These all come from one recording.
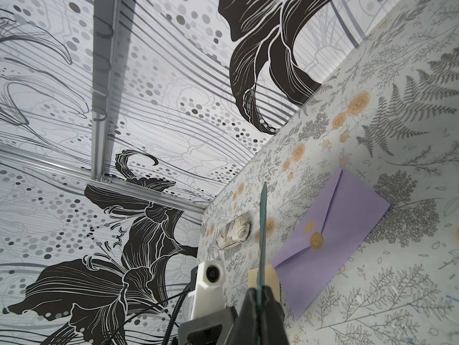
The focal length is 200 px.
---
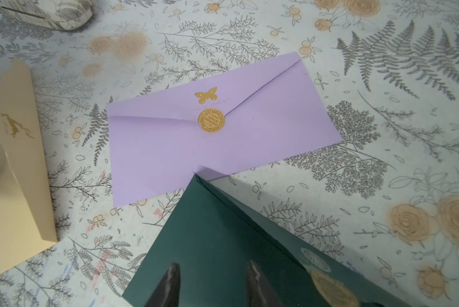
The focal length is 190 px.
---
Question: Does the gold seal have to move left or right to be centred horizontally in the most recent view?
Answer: Left.

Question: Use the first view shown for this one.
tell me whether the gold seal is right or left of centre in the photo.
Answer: Right.

